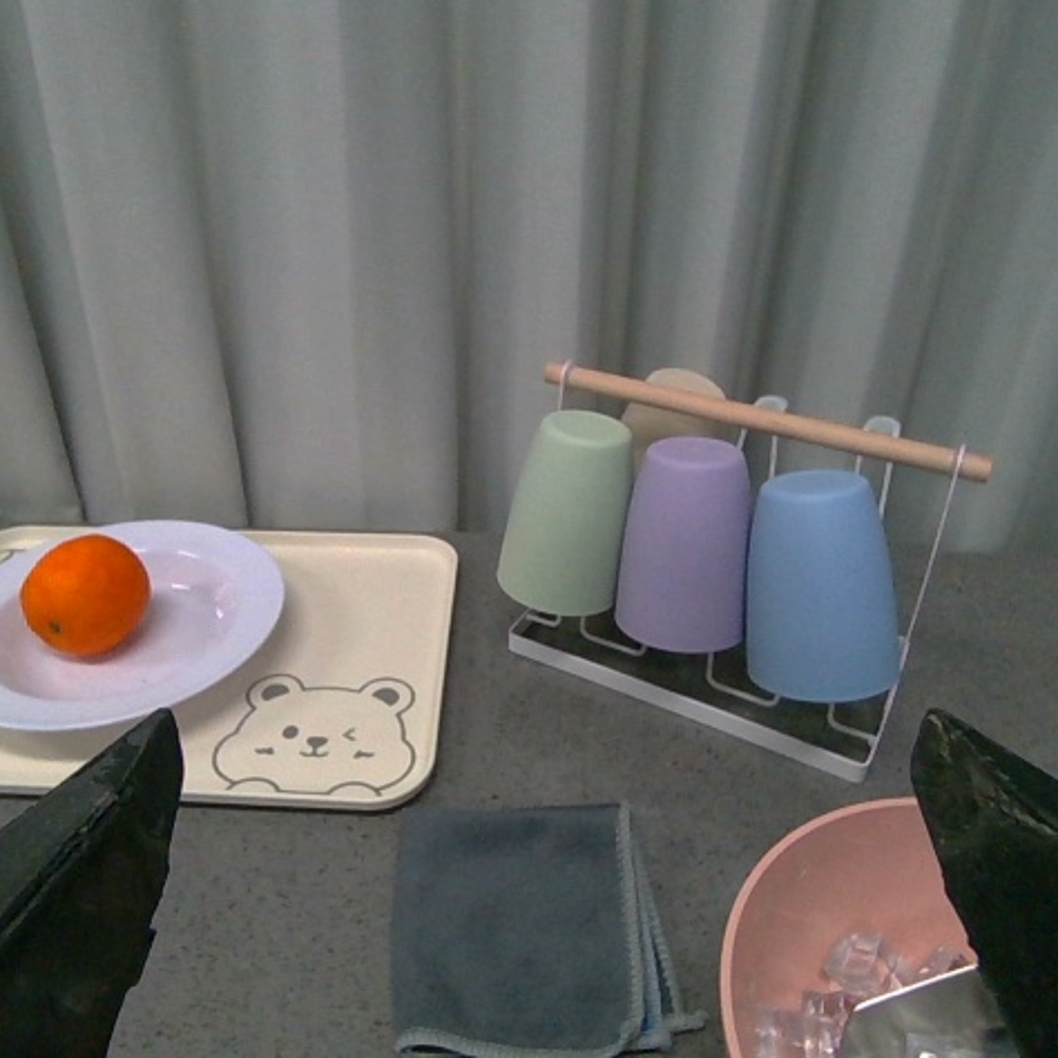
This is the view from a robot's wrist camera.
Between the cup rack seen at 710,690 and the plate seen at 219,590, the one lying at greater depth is the plate.
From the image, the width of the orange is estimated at 7.7 centimetres.
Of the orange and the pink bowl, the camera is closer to the pink bowl.
